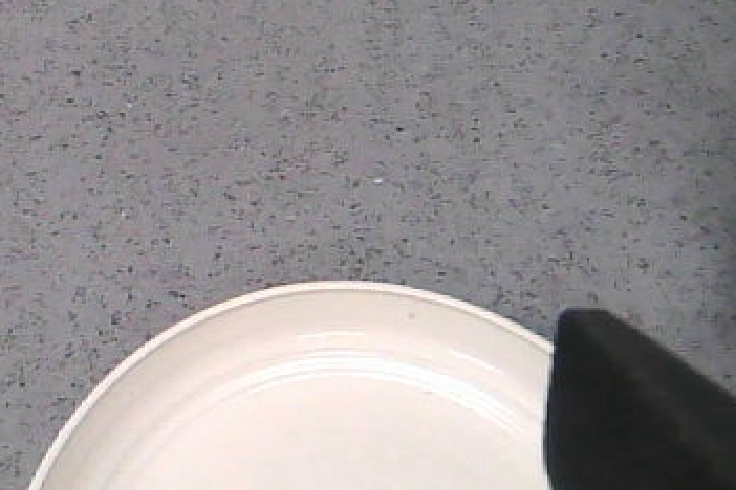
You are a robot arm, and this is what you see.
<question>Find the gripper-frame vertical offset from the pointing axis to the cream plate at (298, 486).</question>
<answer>Go 5.8 inches down.</answer>
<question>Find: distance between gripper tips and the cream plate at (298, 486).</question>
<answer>Looks like 8.4 inches.</answer>
